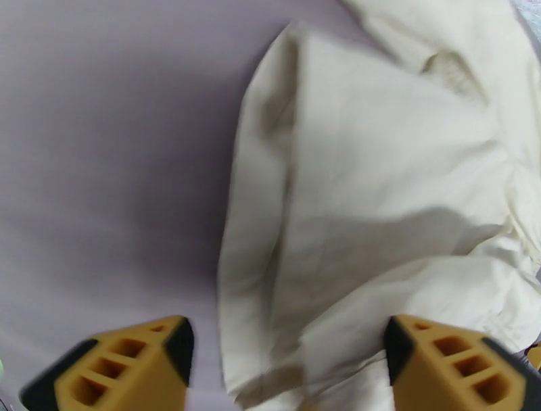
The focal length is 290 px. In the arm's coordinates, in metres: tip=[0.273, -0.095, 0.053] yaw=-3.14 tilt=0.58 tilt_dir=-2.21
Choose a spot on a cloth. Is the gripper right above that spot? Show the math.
Cloth: pixel (385, 197)
Going straight down, the gripper lands at: (248, 298)
Gap right in the picture ≈ 0.075 m
Gap up in the picture ≈ 0.048 m
Picture right, in the arm's axes = (cos(yaw), sin(yaw)) = (cos(-3.14), sin(-3.14)) = (-1.000, -0.002)
Picture up, in the arm's axes = (-sin(yaw), cos(yaw)) = (0.002, -1.000)
Move = gap right × picture right + gap up × picture up = 0.075 × (-1.000, -0.002) + 0.048 × (0.002, -1.000) = (-0.075, -0.048) m
Goal = tip + move = (0.273, -0.095) + (-0.075, -0.048) = (0.198, -0.143) m
Length of the move = √((-0.075)² + (-0.048)²) = 0.089 m
Lined up (within 0.02 m)? 0.089 ≥ 0.02, so no
